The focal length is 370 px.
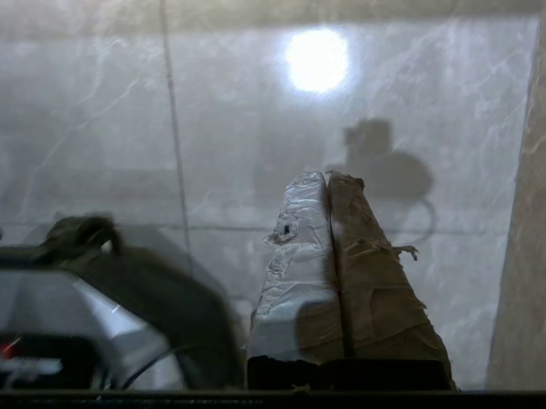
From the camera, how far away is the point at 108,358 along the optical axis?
0.49 metres

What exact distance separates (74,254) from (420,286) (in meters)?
0.57

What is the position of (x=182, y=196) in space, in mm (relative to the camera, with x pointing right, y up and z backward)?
(-164, 15, -680)

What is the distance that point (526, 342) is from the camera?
543mm

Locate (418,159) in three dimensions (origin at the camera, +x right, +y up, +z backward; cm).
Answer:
(24.0, 7.4, -59.2)

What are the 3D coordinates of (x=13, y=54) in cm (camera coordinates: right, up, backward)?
(-44.4, 25.7, -65.5)

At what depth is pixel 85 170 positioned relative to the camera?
695mm

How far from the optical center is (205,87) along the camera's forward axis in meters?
0.62

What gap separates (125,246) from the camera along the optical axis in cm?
72.8

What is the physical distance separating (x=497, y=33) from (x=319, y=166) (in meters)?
0.33

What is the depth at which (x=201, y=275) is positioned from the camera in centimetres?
72.3

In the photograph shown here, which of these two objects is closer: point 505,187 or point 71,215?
point 505,187

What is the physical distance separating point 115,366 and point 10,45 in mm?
563

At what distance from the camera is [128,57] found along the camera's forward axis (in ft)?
2.06

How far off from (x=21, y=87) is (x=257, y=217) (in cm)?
47.2

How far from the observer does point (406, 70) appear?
56.0 cm

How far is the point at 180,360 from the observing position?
0.52 m

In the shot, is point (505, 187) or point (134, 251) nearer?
point (505, 187)

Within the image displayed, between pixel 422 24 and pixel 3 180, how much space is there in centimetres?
79.4

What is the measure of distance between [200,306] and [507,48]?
0.62 metres
